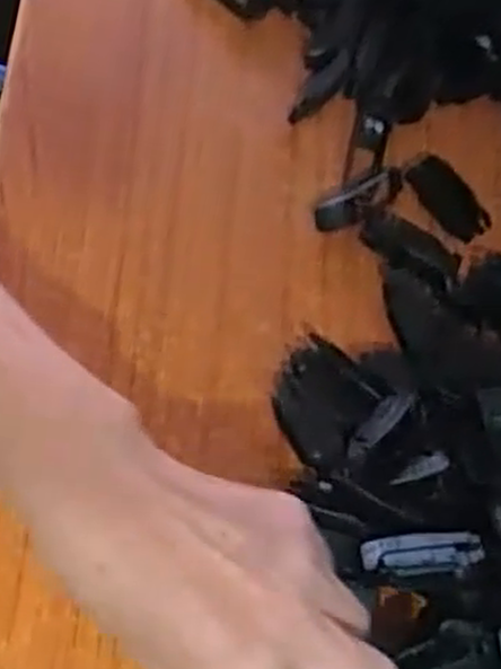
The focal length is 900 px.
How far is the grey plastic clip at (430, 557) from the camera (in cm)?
36.7
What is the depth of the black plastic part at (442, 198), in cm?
47.3
